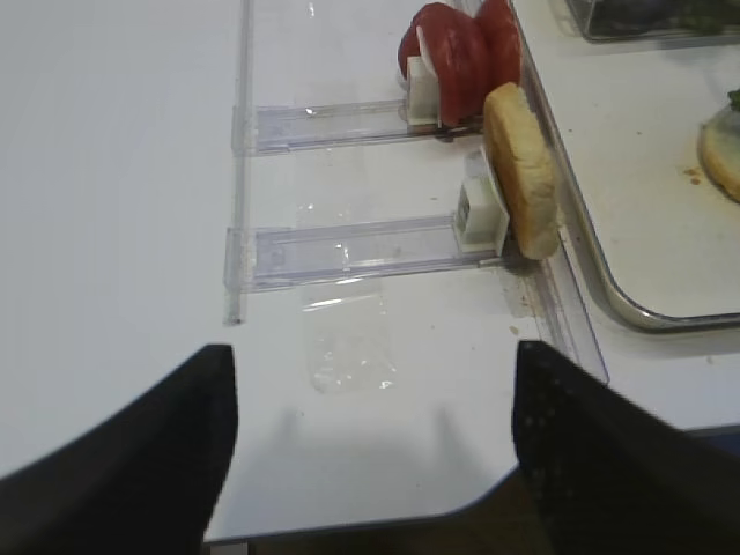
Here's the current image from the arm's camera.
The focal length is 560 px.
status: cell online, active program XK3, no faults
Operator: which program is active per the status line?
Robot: program XK3
Operator: Tell me the distance from the viewpoint to pixel column 155, row 306.
Robot: around 30.4cm
Operator: Say the depth of the tray seen at column 630, row 305.
Robot: around 28.1cm
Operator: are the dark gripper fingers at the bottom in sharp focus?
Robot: no, they're blurry
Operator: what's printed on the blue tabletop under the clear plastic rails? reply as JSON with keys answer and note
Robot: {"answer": null, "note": "the tabletop is white, not blue, and no print is visible on it"}
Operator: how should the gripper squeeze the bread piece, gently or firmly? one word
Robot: Gently
